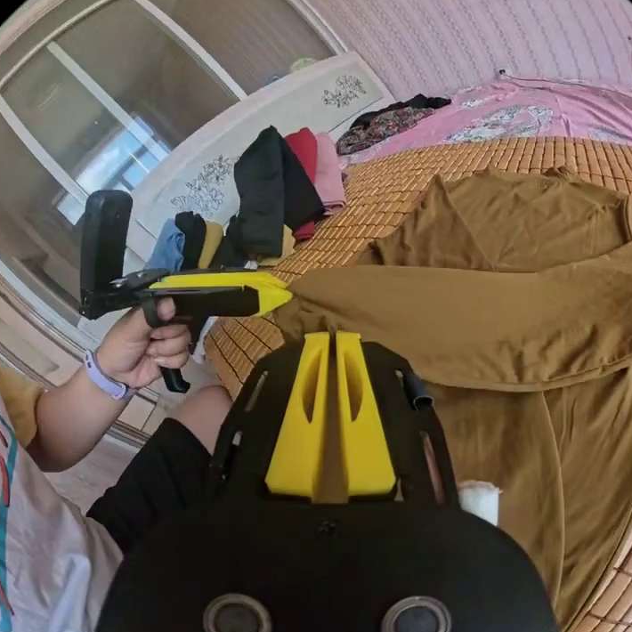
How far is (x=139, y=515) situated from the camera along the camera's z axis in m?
0.209

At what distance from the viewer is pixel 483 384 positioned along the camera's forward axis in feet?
0.602

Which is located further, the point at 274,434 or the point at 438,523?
the point at 274,434

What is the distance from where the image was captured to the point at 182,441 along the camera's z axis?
1.104ft

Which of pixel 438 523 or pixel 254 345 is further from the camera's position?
pixel 254 345

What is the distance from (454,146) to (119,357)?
0.802 metres

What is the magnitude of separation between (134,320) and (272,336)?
27.2 centimetres

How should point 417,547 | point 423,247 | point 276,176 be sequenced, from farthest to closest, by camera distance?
point 276,176
point 423,247
point 417,547

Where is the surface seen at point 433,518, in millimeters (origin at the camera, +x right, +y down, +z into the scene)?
(26, 44, 40)

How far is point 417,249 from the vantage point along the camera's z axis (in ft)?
1.151

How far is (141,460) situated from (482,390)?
0.464 m

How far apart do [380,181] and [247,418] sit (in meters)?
0.686

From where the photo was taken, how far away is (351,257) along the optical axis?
0.451m

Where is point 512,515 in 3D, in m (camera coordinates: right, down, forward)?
(0.145, 0.146, 0.109)

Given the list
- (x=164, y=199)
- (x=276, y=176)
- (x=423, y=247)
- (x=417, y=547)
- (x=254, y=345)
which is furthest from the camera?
(x=164, y=199)

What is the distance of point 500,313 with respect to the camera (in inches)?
7.84

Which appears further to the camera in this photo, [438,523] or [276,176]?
[276,176]

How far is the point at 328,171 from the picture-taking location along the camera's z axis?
629 millimetres

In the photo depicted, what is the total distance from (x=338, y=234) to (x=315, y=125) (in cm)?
105.4

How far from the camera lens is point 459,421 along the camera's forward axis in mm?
185

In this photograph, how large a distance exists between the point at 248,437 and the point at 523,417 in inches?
8.35

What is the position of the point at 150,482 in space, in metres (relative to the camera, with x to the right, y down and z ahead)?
(-0.237, 0.227, 0.257)

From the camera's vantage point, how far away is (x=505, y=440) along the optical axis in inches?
5.88
